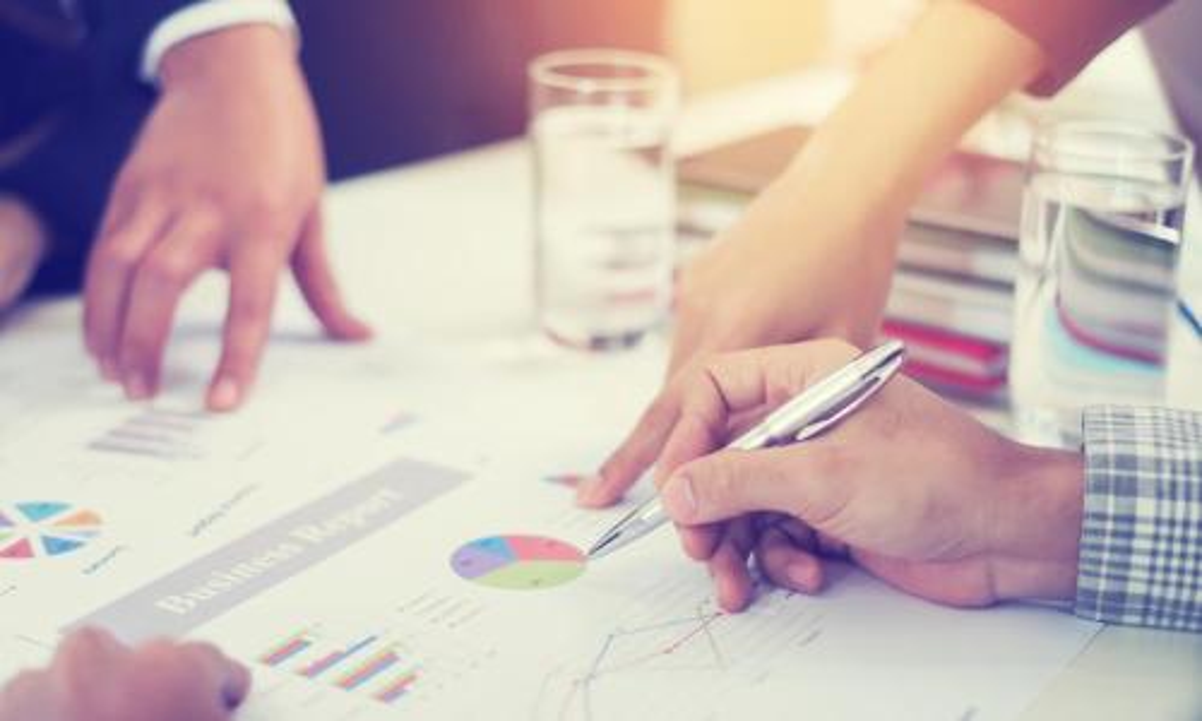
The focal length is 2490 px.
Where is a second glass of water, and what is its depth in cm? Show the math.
Location: (1095, 272)
Opposite edges: (1066, 443), (1121, 126)
Apparent size = √((1121 − 1066)² + (443 − 126)²) = 322 px
True size ≈ 12.1 cm
Distance = focal length × true size / apparent size = 2490 × 12.1 / 322 = 93.6 cm
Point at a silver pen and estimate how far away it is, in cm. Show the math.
Location: (782, 428)
Opposite edges: (590, 553), (905, 349)
Apparent size = √((905 − 590)² + (553 − 349)²) = 375 px
True size ≈ 12.0 cm
Distance = focal length × true size / apparent size = 2490 × 12.0 / 375 = 79.7 cm
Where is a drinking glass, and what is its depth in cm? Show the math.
Location: (602, 195)
Opposite edges: (602, 349), (604, 51)
Apparent size = √((604 − 602)² + (349 − 51)²) = 298 px
True size ≈ 12.5 cm
Distance = focal length × true size / apparent size = 2490 × 12.5 / 298 = 104.4 cm
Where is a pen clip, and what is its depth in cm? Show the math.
Location: (849, 402)
Opposite edges: (794, 441), (900, 364)
Apparent size = √((900 − 794)² + (441 − 364)²) = 131 px
True size ≈ 4.2 cm
Distance = focal length × true size / apparent size = 2490 × 4.2 / 131 = 79.8 cm
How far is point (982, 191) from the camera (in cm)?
104.3
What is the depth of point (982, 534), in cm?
78.9
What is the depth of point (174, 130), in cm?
102.7
